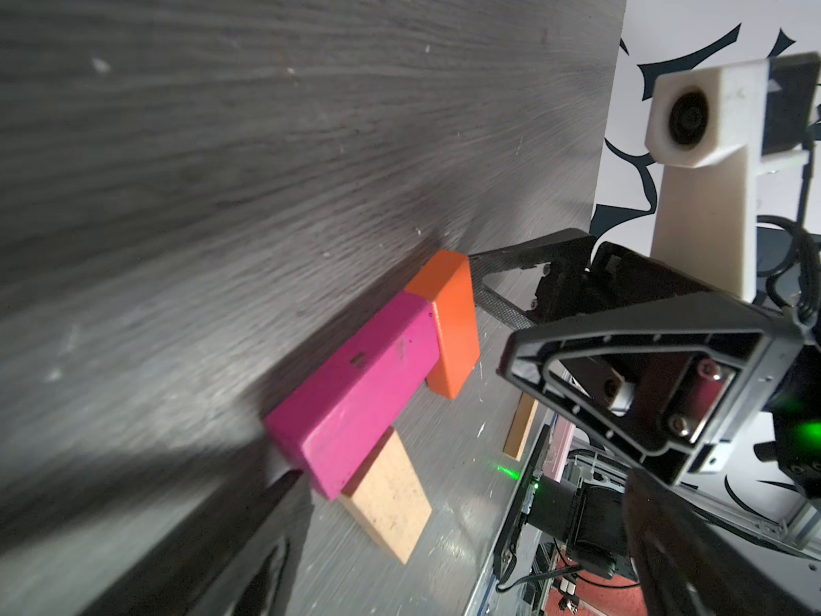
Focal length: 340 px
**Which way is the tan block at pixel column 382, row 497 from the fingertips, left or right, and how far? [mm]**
For the tan block at pixel column 382, row 497: 28 millimetres left.

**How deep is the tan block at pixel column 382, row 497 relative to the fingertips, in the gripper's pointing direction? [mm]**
That'd be 18 millimetres.

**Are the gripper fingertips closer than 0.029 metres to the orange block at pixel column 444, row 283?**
no

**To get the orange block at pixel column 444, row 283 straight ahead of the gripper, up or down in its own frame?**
In the gripper's frame, the vertical direction toward the orange block at pixel column 444, row 283 is up.

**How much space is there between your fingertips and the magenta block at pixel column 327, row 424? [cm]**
About 4.0 centimetres from the magenta block at pixel column 327, row 424.

